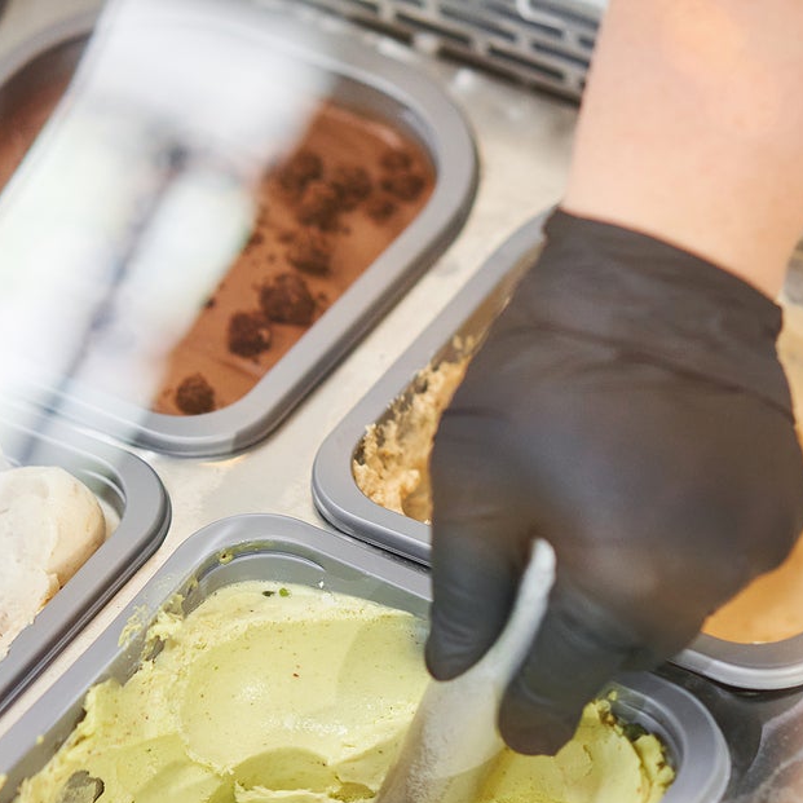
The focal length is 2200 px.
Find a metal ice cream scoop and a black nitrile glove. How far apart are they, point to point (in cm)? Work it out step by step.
Metal ice cream scoop: pixel (436, 770), depth: about 61.9 cm
Black nitrile glove: pixel (609, 468), depth: about 57.5 cm
Difference across the image: about 9.4 cm
Depth difference = 61.9 - 57.5 = 4.4 cm
Straight-line distance = sqrt(difference across the image^2 + depth difference^2) = sqrt(9.4^2 + 4.4^2) = 10.4 cm
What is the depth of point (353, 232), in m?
0.763
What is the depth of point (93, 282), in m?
0.726
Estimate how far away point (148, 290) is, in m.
0.733
